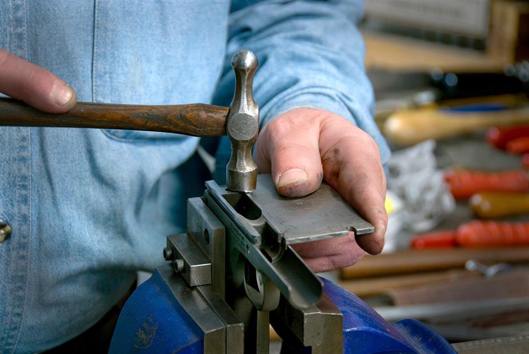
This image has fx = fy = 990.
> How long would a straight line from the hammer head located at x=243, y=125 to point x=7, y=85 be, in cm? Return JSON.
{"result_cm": 11.1}
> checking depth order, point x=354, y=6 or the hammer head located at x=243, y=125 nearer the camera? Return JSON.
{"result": "hammer head located at x=243, y=125"}
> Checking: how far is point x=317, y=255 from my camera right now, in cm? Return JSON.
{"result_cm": 52.1}
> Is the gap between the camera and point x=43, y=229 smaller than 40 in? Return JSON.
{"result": true}
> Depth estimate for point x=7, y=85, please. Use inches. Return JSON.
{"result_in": 18.0}
